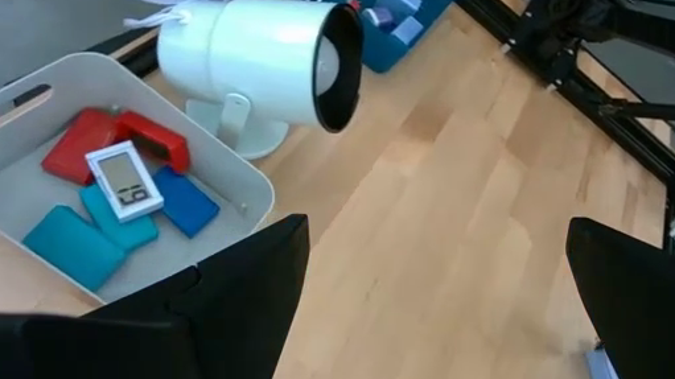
Q: Cropping in from just one edge, from which edge, top or bottom, would the blue block at (64, 239) survive longer than the red block at (93, 130)?
A: top
Q: With scissors working up from the picture's bottom, which of the blue block at (64, 239) or the red block at (93, 130) do they reach first?
A: the blue block
